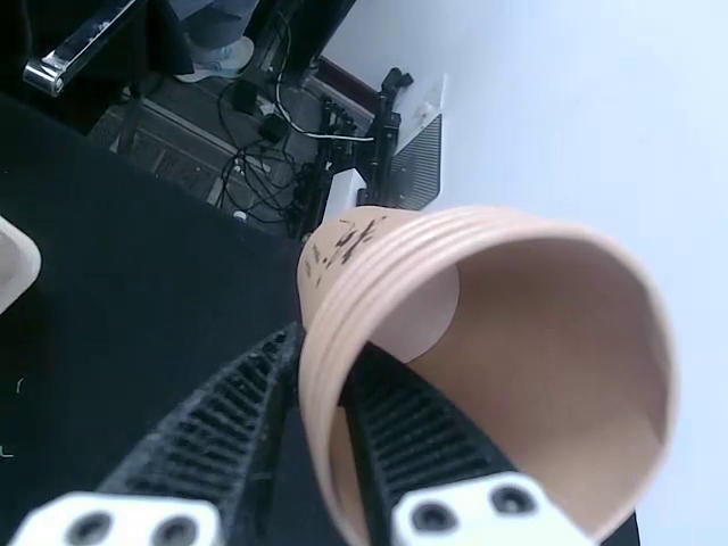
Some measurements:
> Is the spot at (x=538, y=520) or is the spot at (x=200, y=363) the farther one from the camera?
the spot at (x=200, y=363)
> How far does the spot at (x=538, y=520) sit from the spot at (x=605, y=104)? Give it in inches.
37.6 inches
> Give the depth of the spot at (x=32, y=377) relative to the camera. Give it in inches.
11.0 inches
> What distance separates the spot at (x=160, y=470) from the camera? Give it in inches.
3.4 inches
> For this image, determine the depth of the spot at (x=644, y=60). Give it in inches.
33.3 inches
